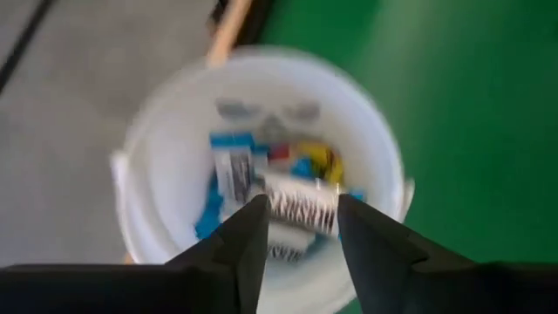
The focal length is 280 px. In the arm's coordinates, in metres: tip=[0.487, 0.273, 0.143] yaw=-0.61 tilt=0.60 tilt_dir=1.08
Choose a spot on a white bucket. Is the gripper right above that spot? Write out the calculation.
White bucket: pixel (268, 79)
Spot straight below the gripper: (306, 218)
Offset right in the image: about -0.023 m
Offset up in the image: about 0.083 m
Image right, in the arm's axes = (cos(yaw), sin(yaw)) = (cos(-0.61), sin(-0.61)) = (0.820, -0.573)
Image up, in the arm's axes = (-sin(yaw), cos(yaw)) = (0.573, 0.820)
Move = offset right * image right + offset up * image up = -0.023 * (0.820, -0.573) + 0.083 * (0.573, 0.820) = (0.029, 0.081) m
Goal = tip + move = (0.487, 0.273) + (0.029, 0.081) = (0.516, 0.354) m
Length of the move = sqrt(0.029^2 + 0.081^2) = 0.086 m
Lined up (within 0.02 m)? 0.086 >= 0.02, so no
